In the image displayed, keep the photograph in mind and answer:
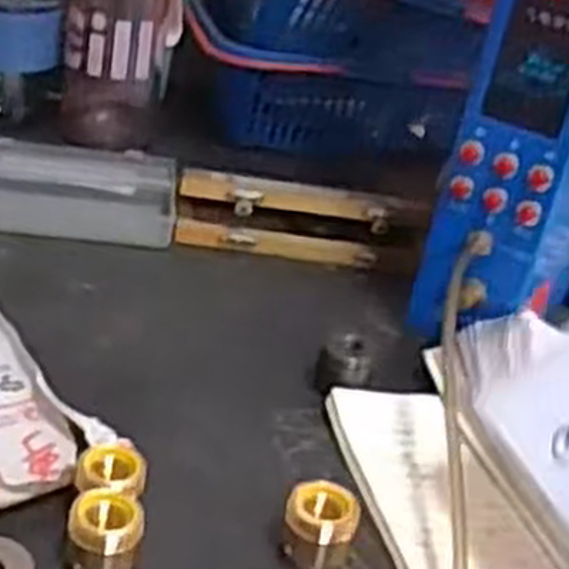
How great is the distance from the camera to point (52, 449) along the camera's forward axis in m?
0.538

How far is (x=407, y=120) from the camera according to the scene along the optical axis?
0.891 metres

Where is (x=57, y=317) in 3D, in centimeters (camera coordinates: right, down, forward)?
(-13.2, 1.9, 64.5)

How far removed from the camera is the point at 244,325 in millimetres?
679

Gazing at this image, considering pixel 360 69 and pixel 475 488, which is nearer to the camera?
pixel 475 488

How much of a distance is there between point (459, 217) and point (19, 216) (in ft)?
0.922

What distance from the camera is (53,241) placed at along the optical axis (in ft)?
2.405

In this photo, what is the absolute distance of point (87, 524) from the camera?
46.5 cm

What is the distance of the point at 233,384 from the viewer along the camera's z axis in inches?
24.31

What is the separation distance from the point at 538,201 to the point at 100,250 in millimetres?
277

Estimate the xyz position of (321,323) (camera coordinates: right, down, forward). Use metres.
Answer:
(0.022, 0.024, 0.700)

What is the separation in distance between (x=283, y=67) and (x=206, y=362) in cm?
31.8

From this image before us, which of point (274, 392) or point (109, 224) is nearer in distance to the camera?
point (274, 392)

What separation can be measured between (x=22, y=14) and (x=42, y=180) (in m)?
0.145

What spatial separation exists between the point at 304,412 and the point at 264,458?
2.01 inches

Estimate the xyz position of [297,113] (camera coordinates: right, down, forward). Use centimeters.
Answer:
(0.9, -13.1, 88.2)

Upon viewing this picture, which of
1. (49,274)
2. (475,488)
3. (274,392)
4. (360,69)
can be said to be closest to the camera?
(475,488)

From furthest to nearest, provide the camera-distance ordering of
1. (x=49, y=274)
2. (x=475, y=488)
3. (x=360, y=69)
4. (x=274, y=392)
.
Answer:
(x=360, y=69)
(x=49, y=274)
(x=274, y=392)
(x=475, y=488)

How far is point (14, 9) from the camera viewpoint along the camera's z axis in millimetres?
829

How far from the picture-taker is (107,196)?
0.758m

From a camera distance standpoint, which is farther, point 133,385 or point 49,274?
point 49,274

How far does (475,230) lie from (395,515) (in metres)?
0.182

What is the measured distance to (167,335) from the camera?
65.0cm
